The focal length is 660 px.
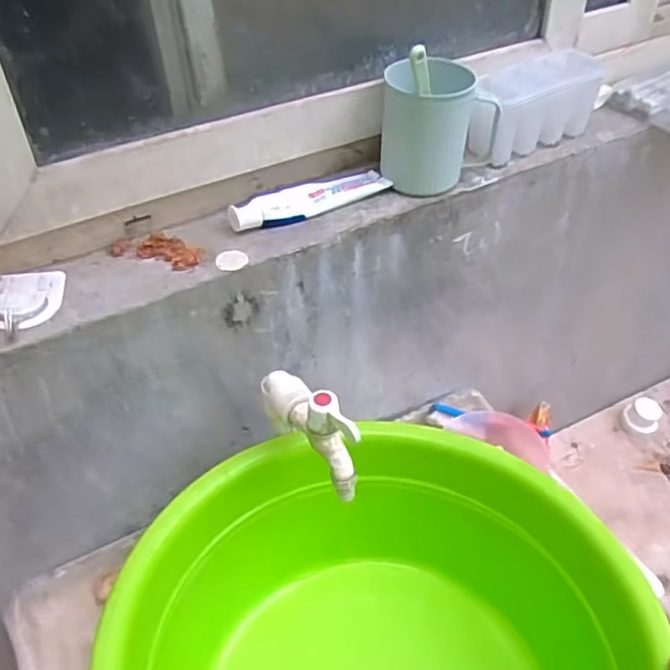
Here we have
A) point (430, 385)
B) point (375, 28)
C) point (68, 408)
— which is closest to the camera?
point (68, 408)

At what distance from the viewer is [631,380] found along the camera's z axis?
1165 mm

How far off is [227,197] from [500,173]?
0.939ft

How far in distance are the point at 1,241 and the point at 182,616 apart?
37.3 centimetres

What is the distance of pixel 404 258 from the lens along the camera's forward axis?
2.240 ft

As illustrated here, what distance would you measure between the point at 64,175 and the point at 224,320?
0.180 m

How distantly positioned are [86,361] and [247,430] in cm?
20.9

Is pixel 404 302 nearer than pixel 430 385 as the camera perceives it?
Yes

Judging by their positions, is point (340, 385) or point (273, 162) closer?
point (273, 162)

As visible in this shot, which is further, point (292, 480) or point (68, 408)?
point (292, 480)

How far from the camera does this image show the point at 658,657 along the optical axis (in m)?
0.475

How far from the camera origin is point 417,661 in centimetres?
65.4

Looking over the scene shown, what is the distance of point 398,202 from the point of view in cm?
65.6

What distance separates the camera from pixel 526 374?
0.961 meters

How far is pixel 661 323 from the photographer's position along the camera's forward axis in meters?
1.111

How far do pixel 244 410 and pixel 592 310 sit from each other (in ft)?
1.780

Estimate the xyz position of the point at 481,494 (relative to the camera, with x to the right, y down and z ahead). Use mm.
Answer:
(138, 150, 623)

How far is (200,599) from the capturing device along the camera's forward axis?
635 millimetres

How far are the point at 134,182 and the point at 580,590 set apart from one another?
0.520 m

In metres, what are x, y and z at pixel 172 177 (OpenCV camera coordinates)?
(-0.146, -0.143, 0.600)

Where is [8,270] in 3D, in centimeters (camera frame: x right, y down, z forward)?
(-28.4, -5.7, 57.9)

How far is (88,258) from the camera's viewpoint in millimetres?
601

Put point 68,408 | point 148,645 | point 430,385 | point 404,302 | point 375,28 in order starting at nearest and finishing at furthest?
point 148,645 → point 68,408 → point 375,28 → point 404,302 → point 430,385
